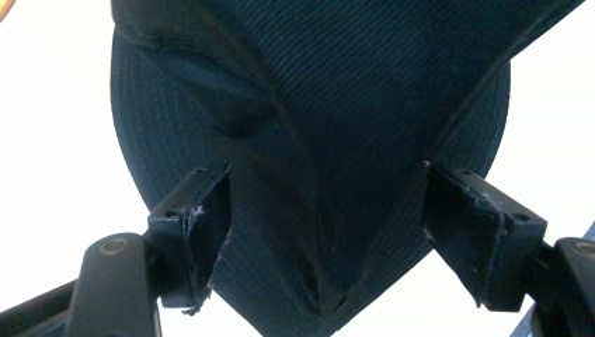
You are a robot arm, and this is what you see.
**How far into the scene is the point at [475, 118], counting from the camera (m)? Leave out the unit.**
0.20

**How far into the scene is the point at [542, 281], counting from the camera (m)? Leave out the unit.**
0.07

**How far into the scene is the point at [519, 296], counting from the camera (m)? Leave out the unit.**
0.07

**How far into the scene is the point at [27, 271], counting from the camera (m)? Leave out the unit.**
0.19

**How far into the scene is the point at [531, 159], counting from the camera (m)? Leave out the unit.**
0.21

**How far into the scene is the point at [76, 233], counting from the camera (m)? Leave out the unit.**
0.19

